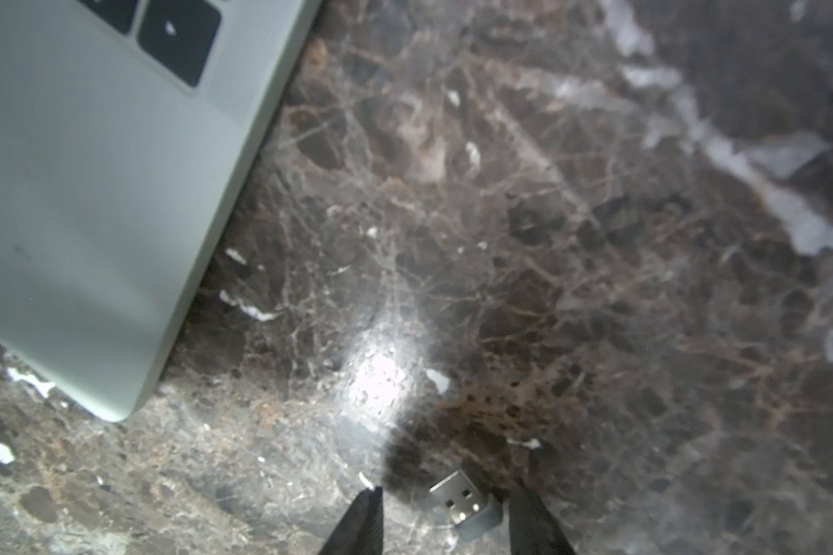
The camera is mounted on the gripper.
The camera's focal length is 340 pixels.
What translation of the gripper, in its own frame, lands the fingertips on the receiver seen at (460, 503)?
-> right by 0.2 inches, then down by 0.2 inches, then forward by 0.1 inches
